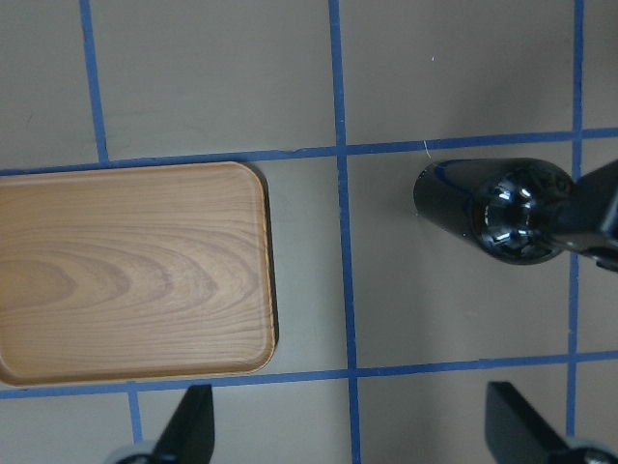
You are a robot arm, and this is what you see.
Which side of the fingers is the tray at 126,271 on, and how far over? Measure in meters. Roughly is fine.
Best guess: 0.21m to the left.
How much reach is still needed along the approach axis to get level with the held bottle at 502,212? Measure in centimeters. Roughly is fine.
Approx. 13cm.
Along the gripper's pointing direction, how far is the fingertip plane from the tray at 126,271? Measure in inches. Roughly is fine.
It's 12in.
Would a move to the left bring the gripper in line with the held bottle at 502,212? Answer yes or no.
No
